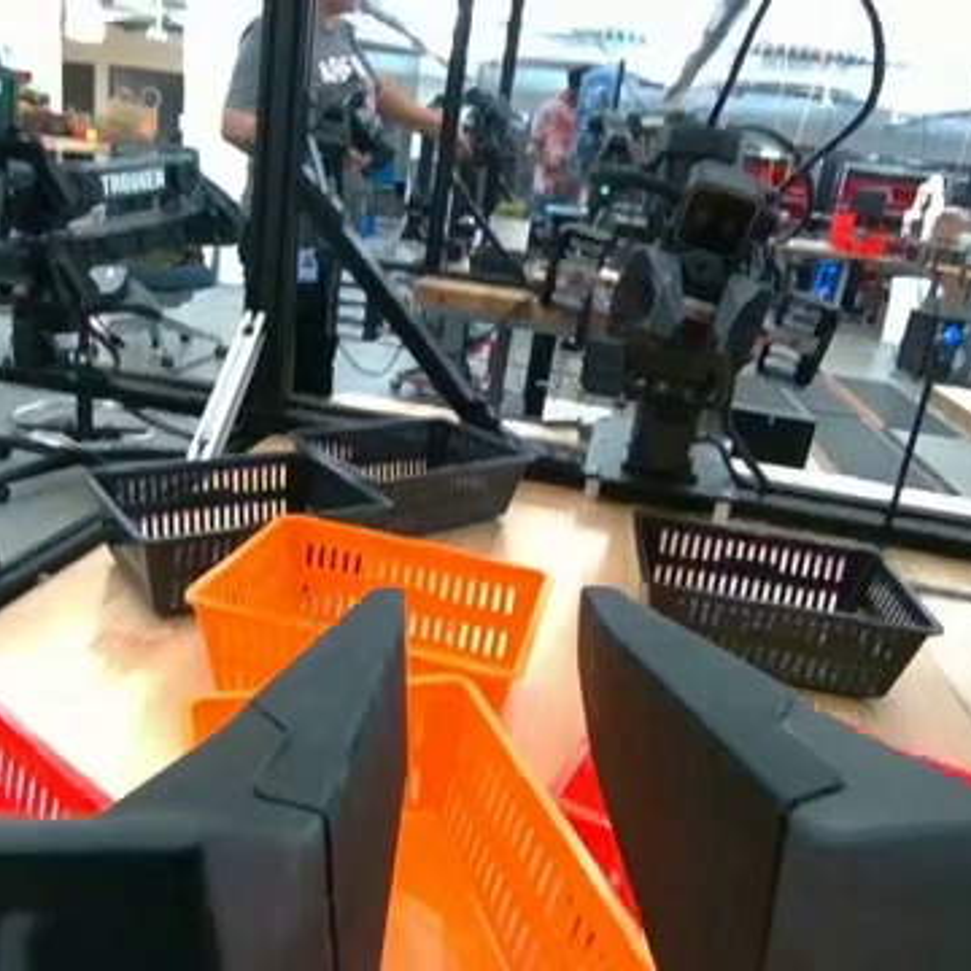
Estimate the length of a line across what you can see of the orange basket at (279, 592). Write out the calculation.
Physical size ≈ 17.5 cm
Opposite edges: (187, 597), (537, 621)
Apparent size = √((537 - 187)² + (621 - 597)²) = 351 px
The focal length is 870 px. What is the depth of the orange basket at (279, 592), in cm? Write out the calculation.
Distance from the camera = focal length × physical size / apparent size = 870 × 17.5 / 351 = 43.4 cm
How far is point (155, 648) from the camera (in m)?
0.448
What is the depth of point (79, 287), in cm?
86.1
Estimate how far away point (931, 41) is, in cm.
456.9
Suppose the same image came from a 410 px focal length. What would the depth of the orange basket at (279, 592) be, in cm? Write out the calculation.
Distance from the camera = focal length × physical size / apparent size = 410 × 17.5 / 351 = 20.4 cm
